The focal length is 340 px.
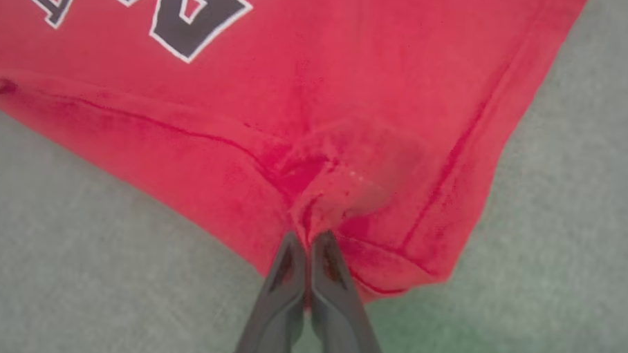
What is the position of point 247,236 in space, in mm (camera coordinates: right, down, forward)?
(-24, 22, 123)

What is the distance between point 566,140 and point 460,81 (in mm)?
48

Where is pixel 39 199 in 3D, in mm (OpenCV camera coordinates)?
(-126, 11, 148)

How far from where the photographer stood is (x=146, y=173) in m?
0.136

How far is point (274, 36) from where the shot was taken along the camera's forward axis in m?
0.154

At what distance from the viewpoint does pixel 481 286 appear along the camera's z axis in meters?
0.122

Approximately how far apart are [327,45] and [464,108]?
6.3cm

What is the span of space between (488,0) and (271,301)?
16.3cm

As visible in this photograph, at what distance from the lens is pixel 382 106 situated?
13.8 centimetres

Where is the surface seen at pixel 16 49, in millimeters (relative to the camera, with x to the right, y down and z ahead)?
(-146, -63, 157)

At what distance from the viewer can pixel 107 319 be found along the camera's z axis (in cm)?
12.9

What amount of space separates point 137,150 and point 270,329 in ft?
0.347

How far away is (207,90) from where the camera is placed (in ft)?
0.478

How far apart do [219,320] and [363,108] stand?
0.322 ft

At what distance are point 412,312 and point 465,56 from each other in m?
0.107

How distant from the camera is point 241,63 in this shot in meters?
0.151

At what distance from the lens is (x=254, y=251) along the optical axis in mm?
121

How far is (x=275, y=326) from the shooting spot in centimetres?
6.6
